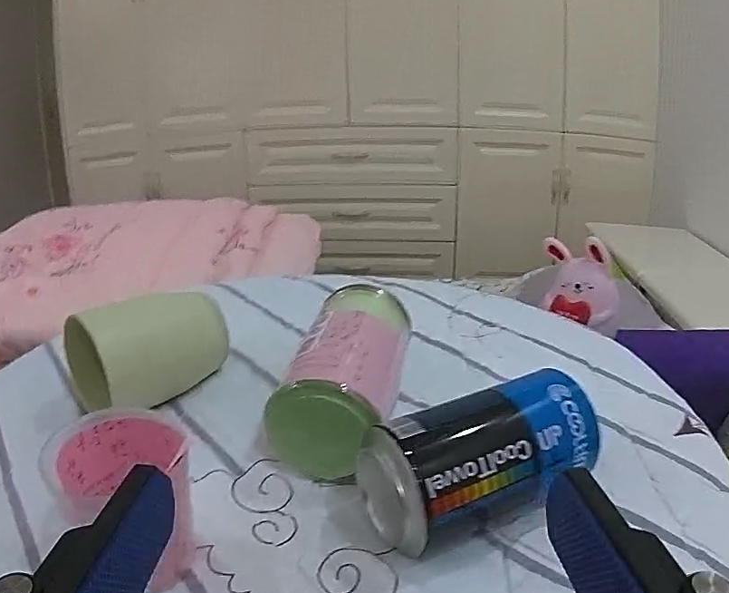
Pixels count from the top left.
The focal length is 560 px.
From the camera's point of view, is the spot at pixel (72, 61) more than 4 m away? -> No
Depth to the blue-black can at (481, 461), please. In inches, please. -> Its depth is about 9.1 in.
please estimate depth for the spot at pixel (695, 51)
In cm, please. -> Roughly 150.9 cm from the viewpoint.
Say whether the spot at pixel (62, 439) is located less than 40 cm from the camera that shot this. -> Yes
